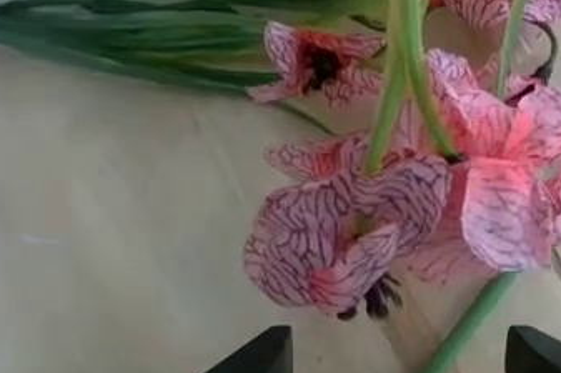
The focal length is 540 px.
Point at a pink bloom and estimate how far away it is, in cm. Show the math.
Pixel: (343, 222)
Edges: (323, 312), (366, 142)
Size in pixels = √((366 - 323)² + (312 - 142)²) = 175 px
Physical size ≈ 2.7 cm
Distance from the camera = focal length · physical size / size in pixels = 540 · 2.7 / 175 = 8.3 cm
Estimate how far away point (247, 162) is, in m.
0.133
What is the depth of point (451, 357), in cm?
12.7
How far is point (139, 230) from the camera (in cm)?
12.8
